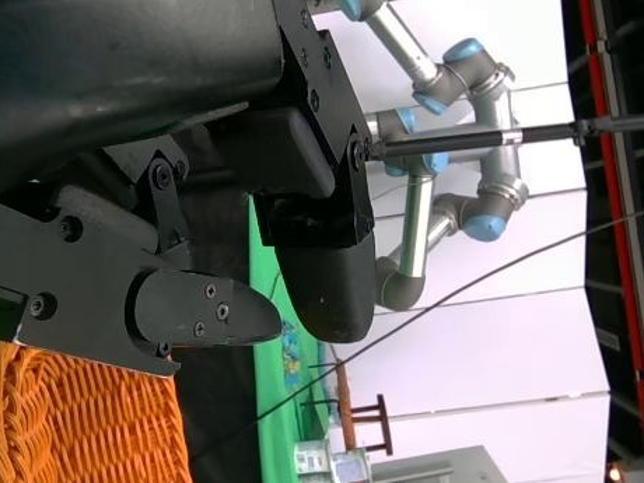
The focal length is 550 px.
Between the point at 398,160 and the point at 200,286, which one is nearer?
the point at 200,286

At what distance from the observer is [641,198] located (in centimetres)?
431.8

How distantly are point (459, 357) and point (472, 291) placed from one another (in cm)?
25.6

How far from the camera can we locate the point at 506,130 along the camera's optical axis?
2.762 ft

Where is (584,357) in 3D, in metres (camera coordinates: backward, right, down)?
(-2.085, 0.980, 0.435)

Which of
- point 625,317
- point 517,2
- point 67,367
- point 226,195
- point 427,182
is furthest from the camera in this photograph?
point 625,317

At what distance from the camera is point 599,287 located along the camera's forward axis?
14.387ft

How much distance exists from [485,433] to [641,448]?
315.2 cm

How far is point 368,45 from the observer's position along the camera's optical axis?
199.4cm

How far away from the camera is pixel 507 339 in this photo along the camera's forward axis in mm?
2119

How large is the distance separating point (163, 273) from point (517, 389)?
218.2cm

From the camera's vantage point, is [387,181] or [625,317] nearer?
[387,181]

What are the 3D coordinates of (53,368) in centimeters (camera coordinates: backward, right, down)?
(-34.3, -17.3, 8.2)

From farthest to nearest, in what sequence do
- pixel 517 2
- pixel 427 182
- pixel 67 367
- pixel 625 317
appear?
pixel 625 317, pixel 517 2, pixel 427 182, pixel 67 367

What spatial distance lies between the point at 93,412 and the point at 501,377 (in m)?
1.97

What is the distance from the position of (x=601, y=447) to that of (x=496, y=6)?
5.526 ft

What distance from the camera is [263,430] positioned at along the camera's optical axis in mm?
877

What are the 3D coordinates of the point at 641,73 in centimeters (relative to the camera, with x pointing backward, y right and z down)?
(-411.1, 236.7, -124.6)

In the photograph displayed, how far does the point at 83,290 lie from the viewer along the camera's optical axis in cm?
9.4

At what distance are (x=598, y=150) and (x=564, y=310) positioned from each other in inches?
125.99

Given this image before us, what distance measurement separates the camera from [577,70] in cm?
487.2

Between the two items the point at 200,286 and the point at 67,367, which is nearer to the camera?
the point at 200,286

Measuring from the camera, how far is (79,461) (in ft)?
1.14
